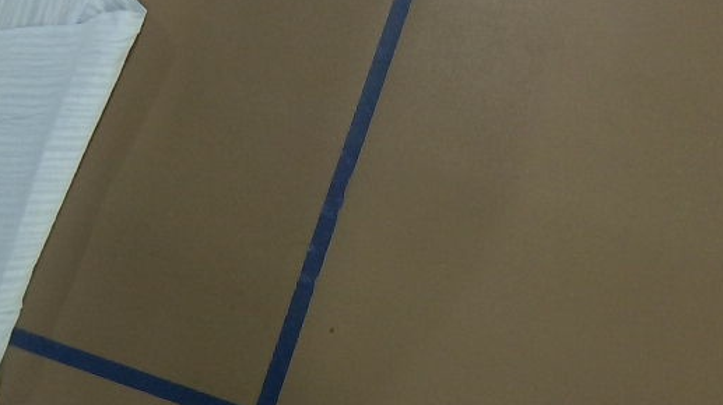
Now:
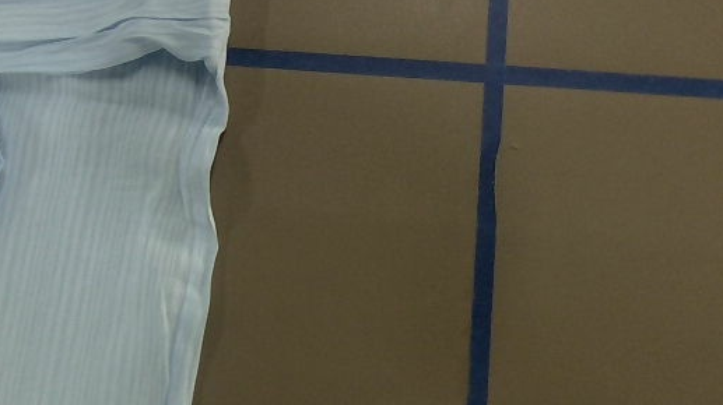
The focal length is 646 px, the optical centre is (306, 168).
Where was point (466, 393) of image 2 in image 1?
out of view
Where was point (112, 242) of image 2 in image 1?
out of view
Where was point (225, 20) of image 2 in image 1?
[12, 312]
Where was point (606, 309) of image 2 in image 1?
out of view
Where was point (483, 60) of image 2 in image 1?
out of view
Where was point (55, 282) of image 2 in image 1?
out of view
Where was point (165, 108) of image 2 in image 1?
out of view
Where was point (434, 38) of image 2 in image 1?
[213, 371]
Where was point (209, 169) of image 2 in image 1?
out of view
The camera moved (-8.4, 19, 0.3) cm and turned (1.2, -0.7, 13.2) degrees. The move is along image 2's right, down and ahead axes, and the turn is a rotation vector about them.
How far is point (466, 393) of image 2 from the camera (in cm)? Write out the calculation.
In image 1: out of view, so can't triangulate
Depth ≈ 31.0 cm
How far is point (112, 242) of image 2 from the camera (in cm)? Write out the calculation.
In image 1: out of view, so can't triangulate
Depth ≈ 32.6 cm
